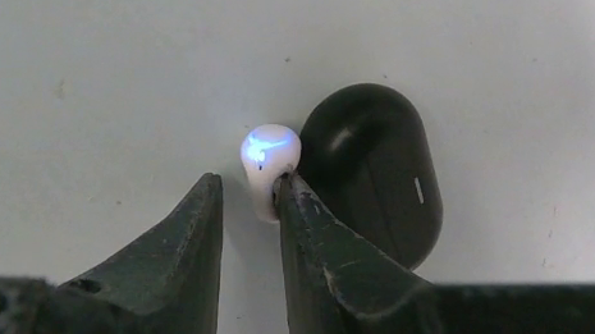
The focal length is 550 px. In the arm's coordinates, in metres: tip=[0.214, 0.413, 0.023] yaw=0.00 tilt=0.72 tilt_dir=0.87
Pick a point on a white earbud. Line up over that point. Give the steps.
White earbud: at (268, 150)
Spot straight below the gripper: (249, 184)
Gap right in the image ≈ 0.003 m
Gap up in the image ≈ 0.011 m
Image right, in the arm's axes = (cos(yaw), sin(yaw)) = (cos(0.00), sin(0.00)) = (1.000, 0.000)
Image up, in the arm's axes = (-sin(yaw), cos(yaw)) = (0.000, 1.000)
Move = gap right · image right + gap up · image up = 0.003 · (1.000, 0.000) + 0.011 · (0.000, 1.000) = (0.003, 0.011) m
New position = tip + move = (0.214, 0.413) + (0.003, 0.011) = (0.217, 0.424) m
Length of the move = √(0.003² + 0.011²) = 0.011 m
Lined up to begin with (within 0.02 m)? 0.011 < 0.02, so yes
